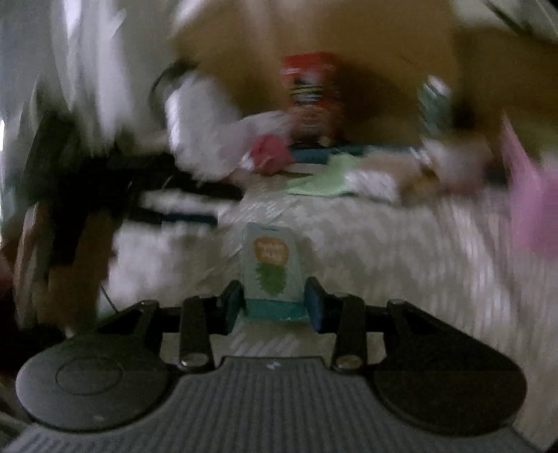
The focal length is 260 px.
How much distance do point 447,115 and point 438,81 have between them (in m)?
0.07

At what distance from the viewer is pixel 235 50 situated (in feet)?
1.93

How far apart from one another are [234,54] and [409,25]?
46.3 centimetres

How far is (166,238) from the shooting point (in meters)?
0.28

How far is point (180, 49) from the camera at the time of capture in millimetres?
674

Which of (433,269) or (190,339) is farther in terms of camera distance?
(433,269)

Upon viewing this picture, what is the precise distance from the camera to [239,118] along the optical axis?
0.36 meters

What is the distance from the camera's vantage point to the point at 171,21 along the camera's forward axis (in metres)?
0.62

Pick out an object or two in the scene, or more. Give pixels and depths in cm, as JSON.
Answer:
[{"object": "patterned cloth", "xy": [400, 251], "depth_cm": 18.2}, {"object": "tissue pack", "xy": [272, 268], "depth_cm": 13.9}]

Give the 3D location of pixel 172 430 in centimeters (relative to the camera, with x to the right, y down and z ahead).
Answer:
(-1.9, 3.8, 3.4)

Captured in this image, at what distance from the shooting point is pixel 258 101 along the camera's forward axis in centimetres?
64.8

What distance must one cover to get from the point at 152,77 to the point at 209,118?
2.188ft

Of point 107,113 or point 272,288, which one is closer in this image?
point 272,288

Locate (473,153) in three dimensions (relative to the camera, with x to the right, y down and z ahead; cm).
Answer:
(21.5, -7.4, 20.7)

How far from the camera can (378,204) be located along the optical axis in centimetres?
24.7

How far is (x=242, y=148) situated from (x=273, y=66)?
1.120 feet

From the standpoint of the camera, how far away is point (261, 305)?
121 mm

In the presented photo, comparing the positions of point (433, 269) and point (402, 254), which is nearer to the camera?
point (433, 269)
